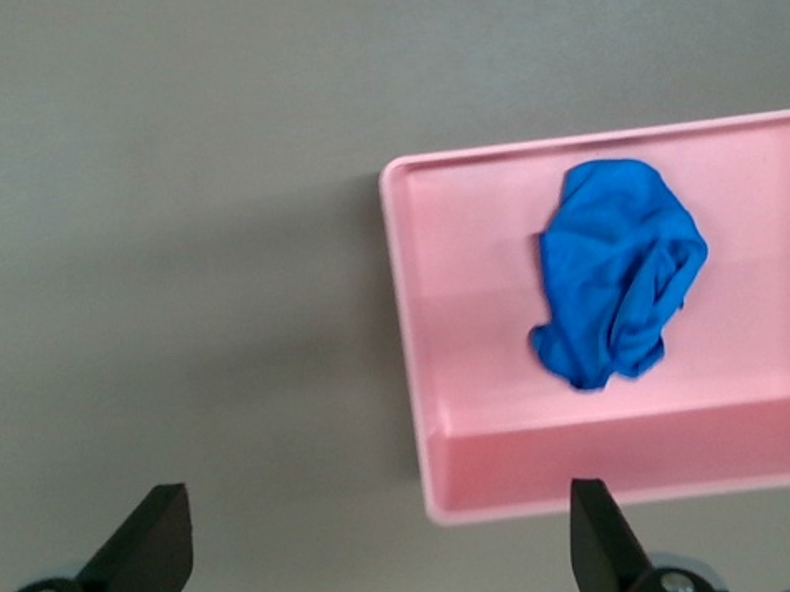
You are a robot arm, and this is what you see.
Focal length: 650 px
If a pan meant to centre the cloth @ column 621, row 273 went the right way but far too far, which edge of the view would the cloth @ column 621, row 273 drift toward, left or right?
A) left
B) right
A
Suppose the lens faces north horizontally: is the cloth @ column 621, row 273 more to the east or west of the image centre?
A) west
B) east
B
